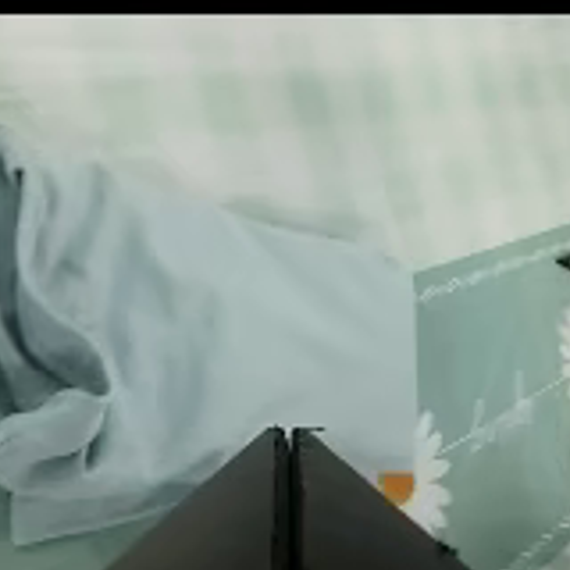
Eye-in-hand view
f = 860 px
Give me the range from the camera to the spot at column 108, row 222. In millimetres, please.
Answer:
Approximately 456 millimetres.
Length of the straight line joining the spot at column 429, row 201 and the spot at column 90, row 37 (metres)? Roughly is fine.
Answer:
Approximately 0.29 metres.
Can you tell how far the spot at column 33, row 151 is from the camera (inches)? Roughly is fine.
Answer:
Approximately 17 inches.
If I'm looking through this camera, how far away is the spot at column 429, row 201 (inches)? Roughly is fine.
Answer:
Approximately 26 inches.
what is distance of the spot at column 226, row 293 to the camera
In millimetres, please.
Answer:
Approximately 501 millimetres.
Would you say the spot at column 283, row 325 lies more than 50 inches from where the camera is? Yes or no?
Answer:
No.
